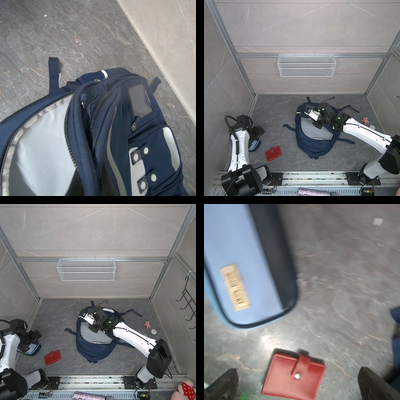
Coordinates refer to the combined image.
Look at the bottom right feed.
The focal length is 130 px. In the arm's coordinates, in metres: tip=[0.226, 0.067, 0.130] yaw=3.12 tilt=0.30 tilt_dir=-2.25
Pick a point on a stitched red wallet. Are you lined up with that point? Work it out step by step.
Stitched red wallet: pixel (290, 383)
Going straight down, the gripper lands at: (283, 320)
Gap right in the image ≈ 0.009 m
Gap up in the image ≈ -0.111 m
Image right, in the arm's axes = (cos(yaw), sin(yaw)) = (cos(3.12), sin(3.12)) = (-1.000, 0.022)
Image up, in the arm's axes = (-sin(yaw), cos(yaw)) = (-0.022, -1.000)
Move = gap right × image right + gap up × image up = 0.009 × (-1.000, 0.022) + (-0.111) × (-0.022, -1.000) = (-0.007, 0.111) m
Target = tip + move = (0.226, 0.067) + (-0.007, 0.111) = (0.219, 0.178) m
Length of the move = √((-0.007)² + 0.111²) = 0.111 m
Lined up (within 0.02 m)? 0.111 ≥ 0.02, so no
